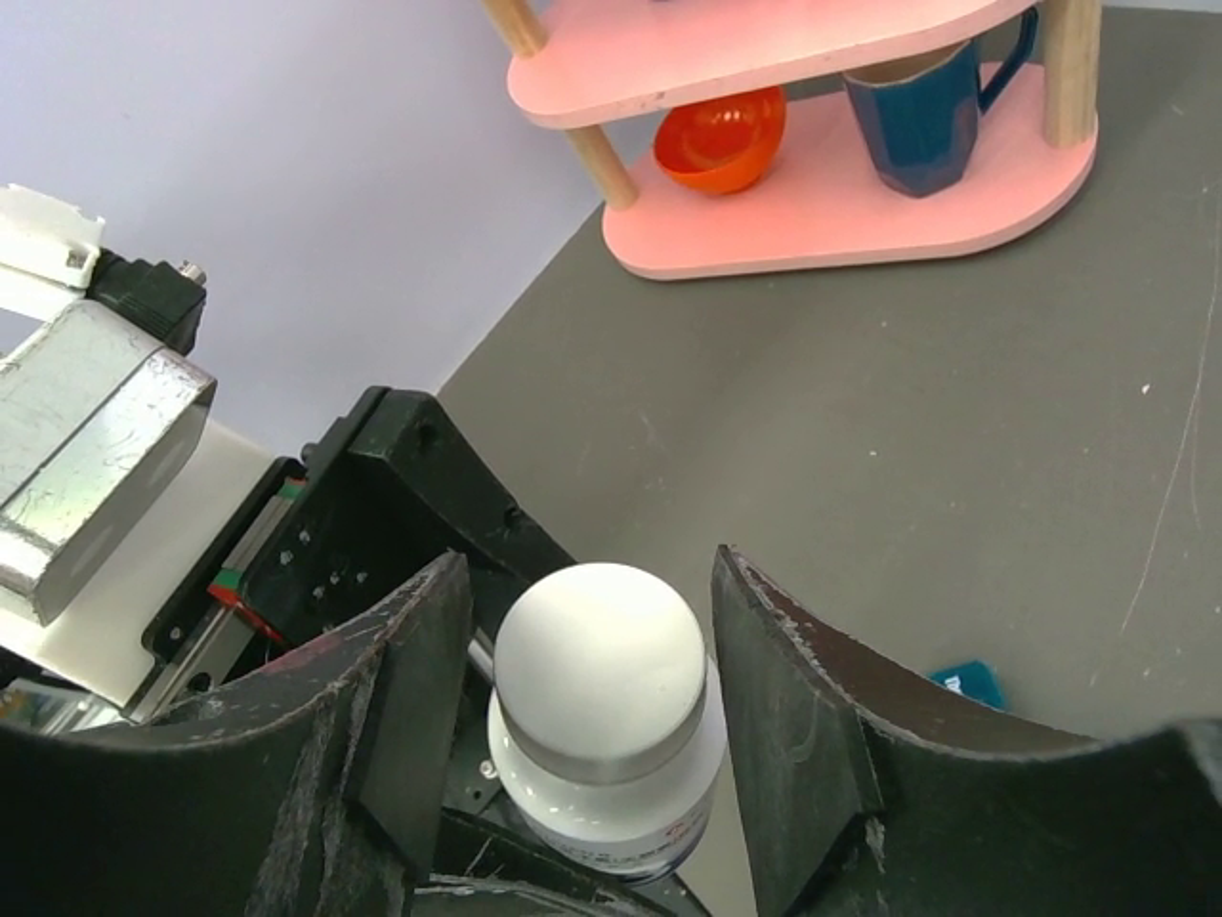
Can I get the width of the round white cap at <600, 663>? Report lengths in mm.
38 mm

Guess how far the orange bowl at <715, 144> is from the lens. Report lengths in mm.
629 mm

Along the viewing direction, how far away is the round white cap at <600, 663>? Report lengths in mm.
136 mm

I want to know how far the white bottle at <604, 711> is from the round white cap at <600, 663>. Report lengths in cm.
0.9 cm

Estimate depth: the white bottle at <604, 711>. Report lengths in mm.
132 mm

